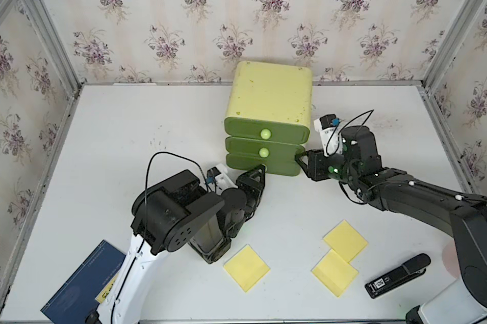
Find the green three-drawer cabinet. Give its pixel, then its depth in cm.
(269, 105), 88.3 cm
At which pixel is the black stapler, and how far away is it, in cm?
(410, 270), 80.3 cm
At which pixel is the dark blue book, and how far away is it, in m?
(71, 306), 0.789 m
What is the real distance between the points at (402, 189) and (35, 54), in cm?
100.1
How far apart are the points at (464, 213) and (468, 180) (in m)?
0.683
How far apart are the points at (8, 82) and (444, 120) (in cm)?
127.0
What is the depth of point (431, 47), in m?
1.181
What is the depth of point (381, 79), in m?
1.279
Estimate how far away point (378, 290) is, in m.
0.798
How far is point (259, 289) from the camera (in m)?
0.830
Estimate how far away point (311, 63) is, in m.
1.230
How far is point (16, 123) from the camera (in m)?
0.967
